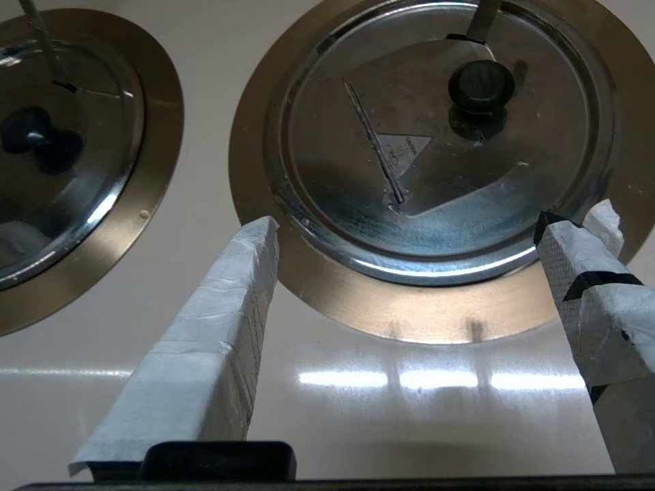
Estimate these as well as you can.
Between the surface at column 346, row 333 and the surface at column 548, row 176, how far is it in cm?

About 15.5 centimetres

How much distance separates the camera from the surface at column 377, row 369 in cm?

About 24.9 centimetres

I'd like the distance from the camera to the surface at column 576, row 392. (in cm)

About 21.8 centimetres

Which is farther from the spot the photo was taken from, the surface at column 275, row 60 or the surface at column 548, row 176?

The surface at column 275, row 60

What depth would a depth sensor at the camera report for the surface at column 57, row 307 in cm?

About 31.6 centimetres

